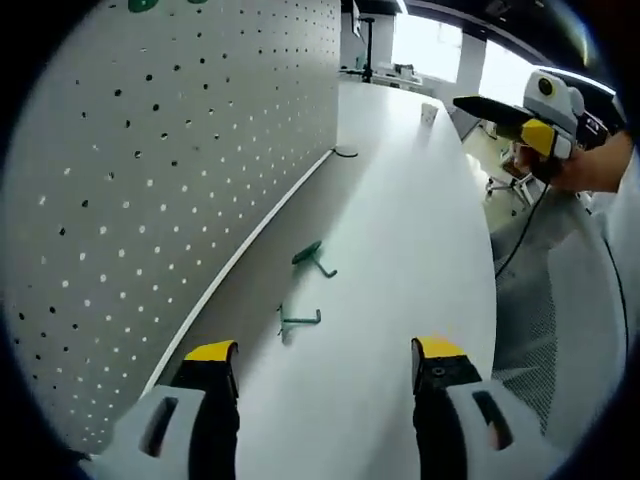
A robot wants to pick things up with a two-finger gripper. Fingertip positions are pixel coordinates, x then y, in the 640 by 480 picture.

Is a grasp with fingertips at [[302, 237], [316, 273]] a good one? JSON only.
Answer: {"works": true}

